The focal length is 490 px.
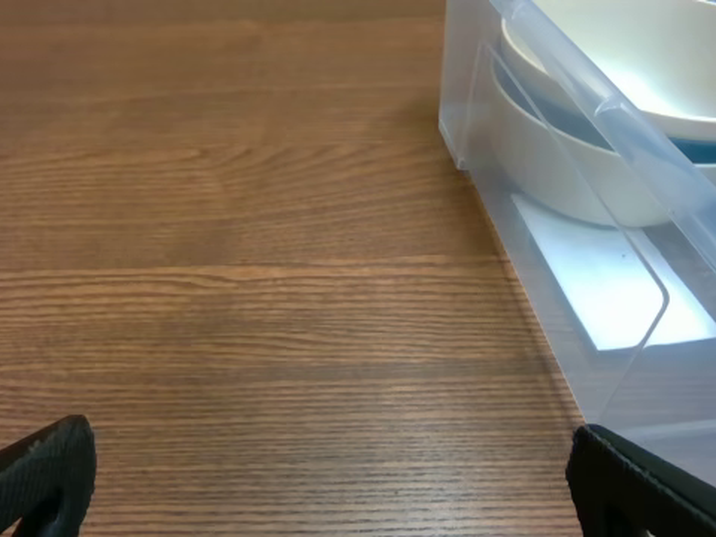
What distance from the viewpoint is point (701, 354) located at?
252 mm

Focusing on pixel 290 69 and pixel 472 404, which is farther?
pixel 290 69

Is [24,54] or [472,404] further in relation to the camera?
[24,54]

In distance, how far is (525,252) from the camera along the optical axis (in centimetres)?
29.6

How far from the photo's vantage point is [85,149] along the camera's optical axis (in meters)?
0.361

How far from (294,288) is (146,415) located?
0.101m

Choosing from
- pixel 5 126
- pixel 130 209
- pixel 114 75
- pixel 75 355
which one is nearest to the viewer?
pixel 75 355

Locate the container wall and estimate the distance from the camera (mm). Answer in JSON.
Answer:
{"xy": [692, 224], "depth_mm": 132}

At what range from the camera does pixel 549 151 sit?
0.901ft

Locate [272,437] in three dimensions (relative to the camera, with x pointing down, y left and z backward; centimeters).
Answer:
(7.6, 3.9, -21.6)

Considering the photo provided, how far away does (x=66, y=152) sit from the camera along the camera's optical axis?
1.176 feet

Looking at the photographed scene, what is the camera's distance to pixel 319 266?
0.944ft

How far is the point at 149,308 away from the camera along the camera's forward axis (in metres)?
0.262

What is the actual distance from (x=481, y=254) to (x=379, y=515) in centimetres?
16.3

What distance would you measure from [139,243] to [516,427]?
0.238m

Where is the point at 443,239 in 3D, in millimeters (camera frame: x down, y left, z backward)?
(-18, -53, -305)

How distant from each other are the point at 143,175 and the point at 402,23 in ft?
1.117

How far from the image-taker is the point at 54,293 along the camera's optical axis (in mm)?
268
